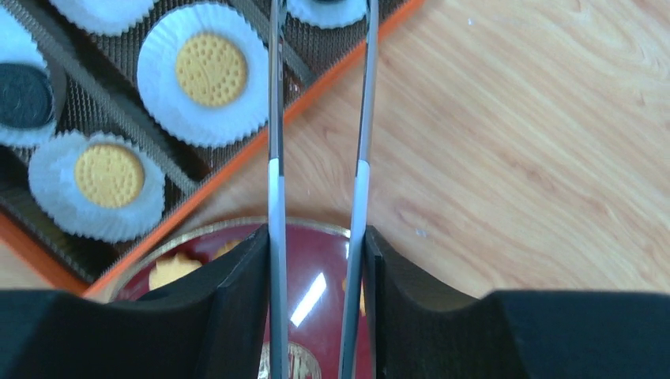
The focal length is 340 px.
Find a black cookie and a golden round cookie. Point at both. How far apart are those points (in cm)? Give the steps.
Black cookie: at (26, 92), depth ~ 23.3 cm
Golden round cookie: at (210, 67), depth ~ 23.2 cm
Offset in the image plane ~ 12.9 cm
Depth offset = 23.3 - 23.2 = 0.1 cm
Straight-line distance = sqrt(offset in the image plane**2 + depth offset**2) = sqrt(12.9**2 + 0.1**2) = 12.9 cm
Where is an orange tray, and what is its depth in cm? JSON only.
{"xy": [28, 250], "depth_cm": 21.7}
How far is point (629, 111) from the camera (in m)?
0.26
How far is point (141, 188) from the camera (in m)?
0.25
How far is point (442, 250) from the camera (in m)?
0.28
